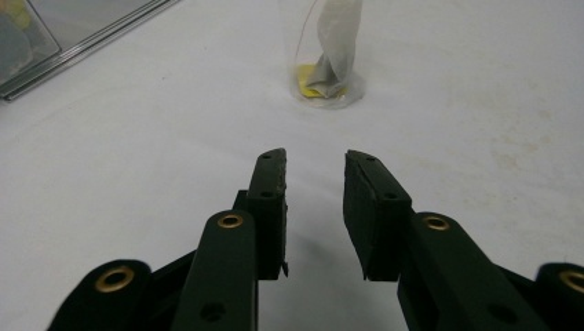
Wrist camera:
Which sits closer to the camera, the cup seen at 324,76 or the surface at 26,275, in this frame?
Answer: The surface at 26,275.
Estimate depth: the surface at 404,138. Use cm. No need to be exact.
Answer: 16 cm from the camera.
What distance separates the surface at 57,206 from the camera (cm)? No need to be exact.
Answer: 14 cm.
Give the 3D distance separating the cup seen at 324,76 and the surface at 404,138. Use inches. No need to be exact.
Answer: ~2 in
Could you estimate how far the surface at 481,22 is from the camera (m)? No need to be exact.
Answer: It's about 0.24 m away.
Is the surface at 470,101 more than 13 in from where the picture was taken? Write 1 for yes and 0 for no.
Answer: 0
